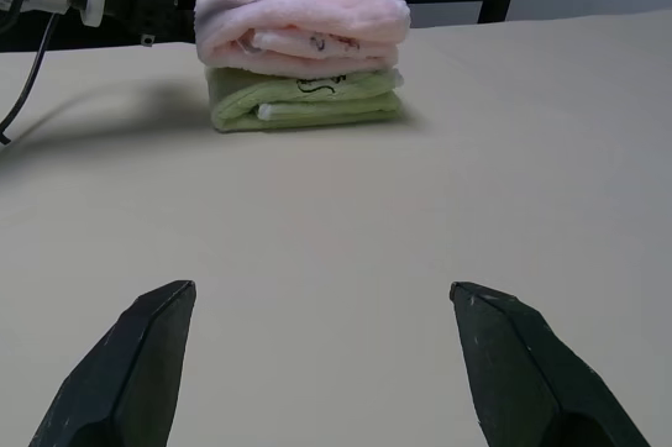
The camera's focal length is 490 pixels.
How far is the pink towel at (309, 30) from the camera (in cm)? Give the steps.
Real size ≈ 17.3 cm
Endpoints: (196, 13), (396, 43)
Size in pixels = √((396 - 196)² + (43 - 13)²) = 202 px
Distance from the camera = focal length × real size / size in pixels = 490 × 17.3 / 202 = 42.0 cm
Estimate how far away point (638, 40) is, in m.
0.79
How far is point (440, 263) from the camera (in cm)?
29.8
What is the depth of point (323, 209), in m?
0.34
